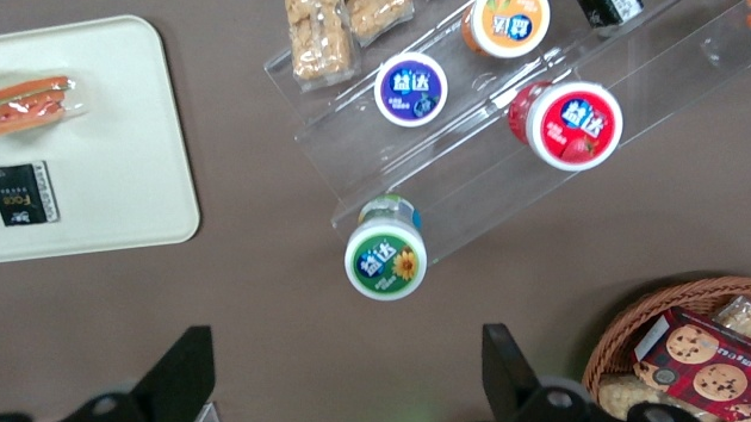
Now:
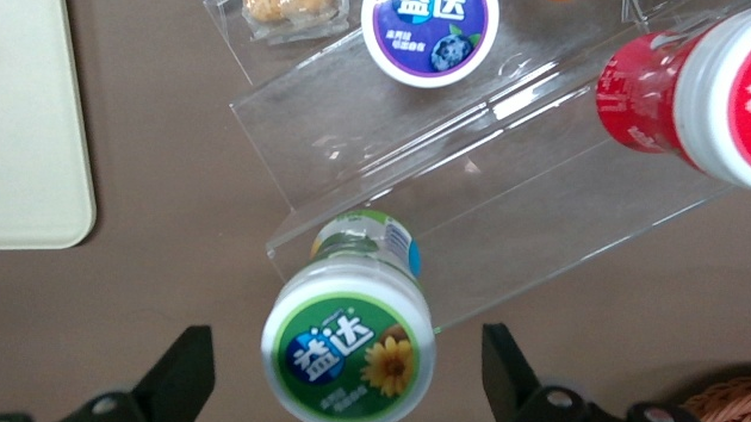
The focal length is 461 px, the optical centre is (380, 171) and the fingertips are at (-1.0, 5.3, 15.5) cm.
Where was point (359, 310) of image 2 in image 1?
[388, 240]
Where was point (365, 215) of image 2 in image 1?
[386, 197]
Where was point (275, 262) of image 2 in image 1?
[338, 230]
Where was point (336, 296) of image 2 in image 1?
[377, 235]
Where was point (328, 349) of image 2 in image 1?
[376, 260]
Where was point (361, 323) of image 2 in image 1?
[390, 246]
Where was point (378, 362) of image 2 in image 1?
[399, 264]
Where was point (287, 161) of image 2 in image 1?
[333, 169]
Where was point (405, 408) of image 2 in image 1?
[415, 285]
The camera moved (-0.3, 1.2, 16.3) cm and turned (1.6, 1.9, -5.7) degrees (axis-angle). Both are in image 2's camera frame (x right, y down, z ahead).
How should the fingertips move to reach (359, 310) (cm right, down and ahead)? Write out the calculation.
In image 1: (388, 240)
Lens distortion: small
Without the rotation = (388, 240) rotated by (-1.6, -1.9, 5.7) degrees = (365, 253)
Disparity in y = 253 - 310 = -57 px
Pixels from centre = 253 - 171 = 82 px
Depth = (focal length * move down - pixels from centre * move ahead) / disparity = (461 * 1.2 - 82 * 16.3) / (-57) = (553.2 - 1336.6) / (-57) = -783.4 / (-57) = 13.7 cm
Right of the camera = (x - centre x) * depth / focal length = (359 - 380) * 13.7 / 461 = -0.6 cm
Down from the camera = (y - centre y) * depth / focal length = (310 - 171) * 13.7 / 461 = 4.1 cm
Offset = (right, down, depth) - fingertips = (-0.6, 4.1, 13.7) - (-1.0, 5.3, 15.5) = (0.4, -1.2, -1.8) cm
Between the fingers? maybe
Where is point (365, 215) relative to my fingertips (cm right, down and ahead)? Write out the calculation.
In image 1: (386, 197)
Lens distortion: small
Without the rotation = (386, 197) rotated by (-1.6, -1.9, 5.7) degrees = (367, 210)
Disparity in y = 210 - 215 = -5 px, too small to triangulate
Depth by eye ~ 20.9 cm
Right of the camera = (x - centre x) * depth / focal length = (365 - 380) * 20.9 / 461 = -0.7 cm
Down from the camera = (y - centre y) * depth / focal length = (215 - 171) * 20.9 / 461 = 2.0 cm
Offset = (right, down, depth) - fingertips = (-0.7, 2.0, 20.9) - (-1.0, 5.3, 15.5) = (0.3, -3.3, 5.4) cm
Between the fingers? no
